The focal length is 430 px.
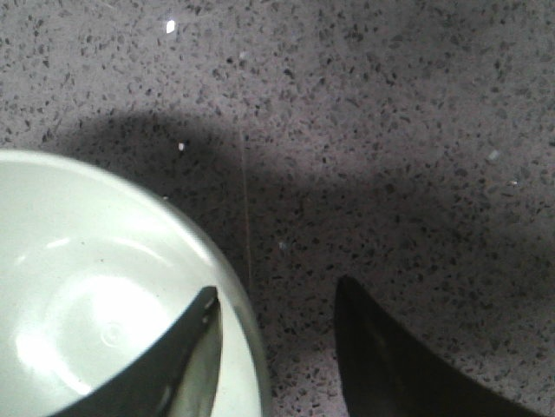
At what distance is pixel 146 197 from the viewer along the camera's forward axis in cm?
10.3

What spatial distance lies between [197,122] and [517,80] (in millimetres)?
113

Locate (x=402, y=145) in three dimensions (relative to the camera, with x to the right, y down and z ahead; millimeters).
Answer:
(45, -19, 152)

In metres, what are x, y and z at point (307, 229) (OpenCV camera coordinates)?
(0.012, 0.011, 0.156)

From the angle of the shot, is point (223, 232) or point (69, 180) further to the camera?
point (223, 232)

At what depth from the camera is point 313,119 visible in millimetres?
154

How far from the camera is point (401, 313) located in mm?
154

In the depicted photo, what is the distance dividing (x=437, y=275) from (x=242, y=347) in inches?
3.12

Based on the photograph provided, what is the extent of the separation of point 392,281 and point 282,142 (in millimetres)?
64

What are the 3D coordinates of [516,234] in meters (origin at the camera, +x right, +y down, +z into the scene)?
(0.084, 0.012, 0.149)

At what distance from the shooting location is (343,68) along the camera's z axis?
152mm

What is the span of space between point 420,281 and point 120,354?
0.115 m

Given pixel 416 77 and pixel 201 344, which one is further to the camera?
pixel 416 77

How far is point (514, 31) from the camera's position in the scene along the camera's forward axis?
0.481 ft

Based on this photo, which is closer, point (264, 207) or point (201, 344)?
point (201, 344)

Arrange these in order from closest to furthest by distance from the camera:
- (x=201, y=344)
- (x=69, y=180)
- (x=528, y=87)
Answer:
(x=201, y=344) → (x=69, y=180) → (x=528, y=87)

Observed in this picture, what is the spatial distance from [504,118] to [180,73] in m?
0.115

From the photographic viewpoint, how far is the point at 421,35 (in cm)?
15.0

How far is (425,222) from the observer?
0.499 ft

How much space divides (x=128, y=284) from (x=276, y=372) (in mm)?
64

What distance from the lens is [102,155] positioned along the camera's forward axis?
6.37 inches

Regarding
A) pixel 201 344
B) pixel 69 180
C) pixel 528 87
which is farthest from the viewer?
pixel 528 87

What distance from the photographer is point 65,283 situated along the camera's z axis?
162 mm
